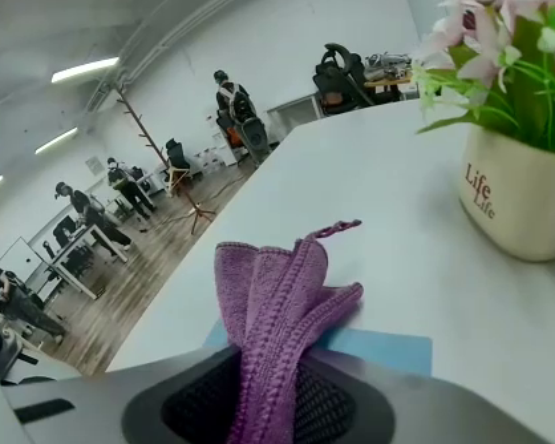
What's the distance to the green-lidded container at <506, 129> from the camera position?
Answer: Green-lidded container not visible
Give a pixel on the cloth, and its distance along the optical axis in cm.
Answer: <266, 354>, 8.1 cm
